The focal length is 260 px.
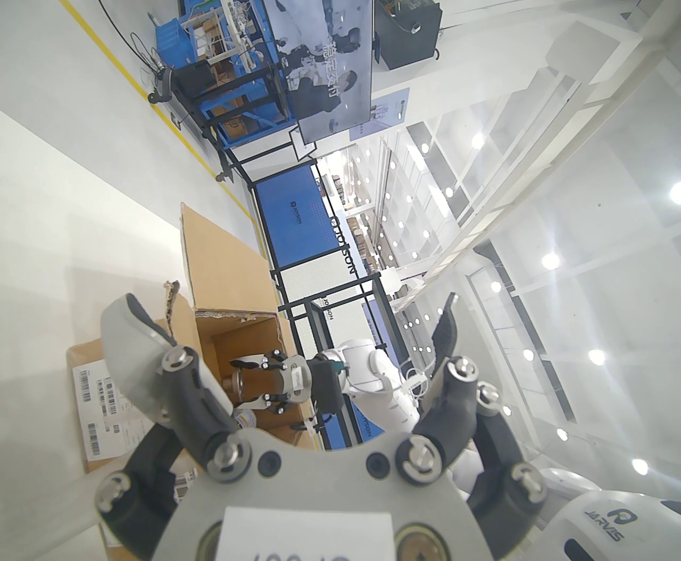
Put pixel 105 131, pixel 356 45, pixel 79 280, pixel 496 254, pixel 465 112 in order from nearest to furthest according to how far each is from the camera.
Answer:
pixel 79 280
pixel 105 131
pixel 356 45
pixel 465 112
pixel 496 254

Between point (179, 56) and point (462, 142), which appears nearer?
point (179, 56)

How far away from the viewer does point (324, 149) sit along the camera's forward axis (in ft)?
12.158

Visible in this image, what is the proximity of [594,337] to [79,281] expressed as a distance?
621.4 cm

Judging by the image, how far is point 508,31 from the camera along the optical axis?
3033 millimetres

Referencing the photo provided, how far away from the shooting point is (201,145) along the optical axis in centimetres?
261.7

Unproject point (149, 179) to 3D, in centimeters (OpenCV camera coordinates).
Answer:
(-112.8, -67.6, 158.5)

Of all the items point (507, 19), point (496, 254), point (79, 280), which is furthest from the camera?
point (496, 254)

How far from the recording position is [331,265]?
3.477 m

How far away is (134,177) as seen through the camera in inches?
56.91

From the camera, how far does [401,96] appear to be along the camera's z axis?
10.899ft

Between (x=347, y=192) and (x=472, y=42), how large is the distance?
272.0cm

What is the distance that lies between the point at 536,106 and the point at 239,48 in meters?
4.635

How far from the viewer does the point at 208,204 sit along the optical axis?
2.330 meters

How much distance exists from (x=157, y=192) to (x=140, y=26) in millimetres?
1804

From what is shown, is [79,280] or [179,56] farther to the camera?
[179,56]

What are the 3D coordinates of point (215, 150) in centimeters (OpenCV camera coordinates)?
(-129.7, -159.1, 295.2)

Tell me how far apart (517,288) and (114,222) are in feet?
18.961

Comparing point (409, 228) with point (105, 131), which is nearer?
point (105, 131)

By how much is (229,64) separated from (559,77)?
16.213 ft

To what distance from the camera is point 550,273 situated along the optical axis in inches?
166.51

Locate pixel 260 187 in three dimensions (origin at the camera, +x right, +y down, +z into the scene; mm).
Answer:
(-1008, -1517, 3925)

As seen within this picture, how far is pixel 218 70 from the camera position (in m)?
2.511
